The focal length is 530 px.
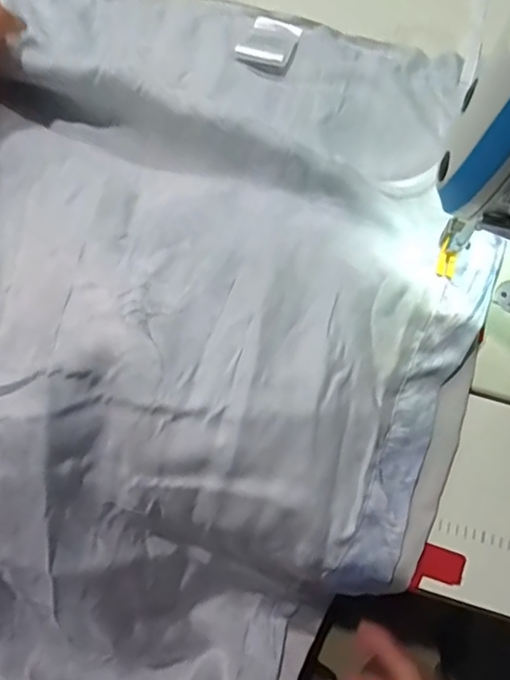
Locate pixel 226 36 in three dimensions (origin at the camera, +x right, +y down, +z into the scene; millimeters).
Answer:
(-23, -247, 433)

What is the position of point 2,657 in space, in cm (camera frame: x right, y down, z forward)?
(-16.3, 20.6, 34.4)

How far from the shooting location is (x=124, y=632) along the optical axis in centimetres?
35.2

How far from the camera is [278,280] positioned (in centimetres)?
32.8

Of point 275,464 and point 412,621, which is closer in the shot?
point 275,464

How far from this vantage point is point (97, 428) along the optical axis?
0.297 meters

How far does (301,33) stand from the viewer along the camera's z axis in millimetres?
436

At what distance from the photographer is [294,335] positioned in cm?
31.1

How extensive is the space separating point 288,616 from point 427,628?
0.121m

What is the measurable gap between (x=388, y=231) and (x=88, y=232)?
7.85 inches

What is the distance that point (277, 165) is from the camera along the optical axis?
366 mm

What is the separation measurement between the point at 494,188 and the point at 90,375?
0.224 meters

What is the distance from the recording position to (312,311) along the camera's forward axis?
1.047ft

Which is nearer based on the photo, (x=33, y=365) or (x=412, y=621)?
(x=33, y=365)

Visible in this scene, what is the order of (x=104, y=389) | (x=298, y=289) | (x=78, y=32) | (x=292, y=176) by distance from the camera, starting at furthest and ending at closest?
(x=78, y=32) > (x=292, y=176) > (x=298, y=289) > (x=104, y=389)

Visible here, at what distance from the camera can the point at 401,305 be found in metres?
0.333

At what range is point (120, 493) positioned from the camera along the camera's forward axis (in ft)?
0.995

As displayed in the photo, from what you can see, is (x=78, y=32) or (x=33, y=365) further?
(x=78, y=32)

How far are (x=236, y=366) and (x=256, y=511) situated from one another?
0.080 meters

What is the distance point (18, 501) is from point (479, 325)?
0.947 feet

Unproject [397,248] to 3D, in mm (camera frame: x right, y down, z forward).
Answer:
(97, -62, 363)

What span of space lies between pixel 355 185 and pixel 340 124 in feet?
0.193

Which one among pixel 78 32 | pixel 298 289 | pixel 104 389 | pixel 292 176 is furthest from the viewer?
pixel 78 32
